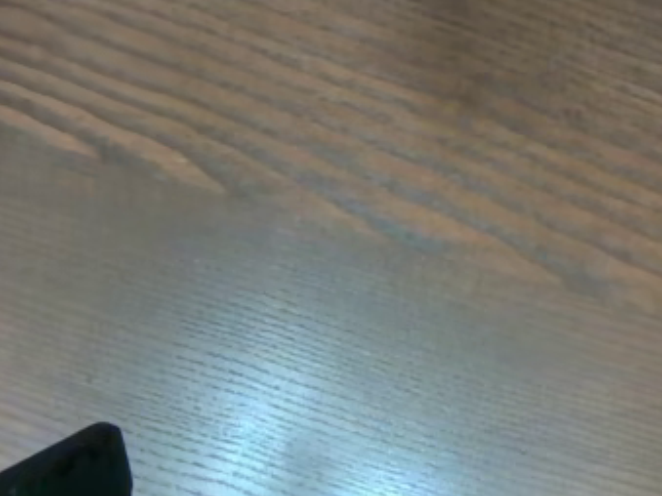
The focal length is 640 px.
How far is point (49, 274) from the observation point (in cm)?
31.7

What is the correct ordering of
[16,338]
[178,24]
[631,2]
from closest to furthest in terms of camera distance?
1. [631,2]
2. [178,24]
3. [16,338]

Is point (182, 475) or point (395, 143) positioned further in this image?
point (182, 475)

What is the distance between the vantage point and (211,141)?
0.990ft

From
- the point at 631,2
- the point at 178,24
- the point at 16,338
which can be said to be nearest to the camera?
the point at 631,2

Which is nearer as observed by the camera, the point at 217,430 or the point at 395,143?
the point at 395,143

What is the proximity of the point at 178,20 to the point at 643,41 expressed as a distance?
8.38 inches

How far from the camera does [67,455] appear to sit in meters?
0.09

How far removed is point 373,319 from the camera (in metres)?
0.30

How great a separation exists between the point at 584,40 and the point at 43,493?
273mm

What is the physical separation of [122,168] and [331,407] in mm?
147

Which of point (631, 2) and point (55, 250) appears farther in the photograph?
point (55, 250)

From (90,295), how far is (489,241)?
18.7 cm

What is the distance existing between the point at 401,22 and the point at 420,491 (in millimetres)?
220

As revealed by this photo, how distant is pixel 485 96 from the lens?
283 mm

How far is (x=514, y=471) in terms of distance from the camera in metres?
0.29

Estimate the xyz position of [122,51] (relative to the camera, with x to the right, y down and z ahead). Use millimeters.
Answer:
(-94, -90, 304)

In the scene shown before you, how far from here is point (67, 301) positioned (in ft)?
1.04

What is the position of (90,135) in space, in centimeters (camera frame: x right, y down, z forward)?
(-10.8, -5.2, 30.9)

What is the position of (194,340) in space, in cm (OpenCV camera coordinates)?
(-6.2, 4.3, 31.0)

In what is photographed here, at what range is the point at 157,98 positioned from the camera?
0.996 feet

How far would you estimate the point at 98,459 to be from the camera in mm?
99

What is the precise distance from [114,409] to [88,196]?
0.10m
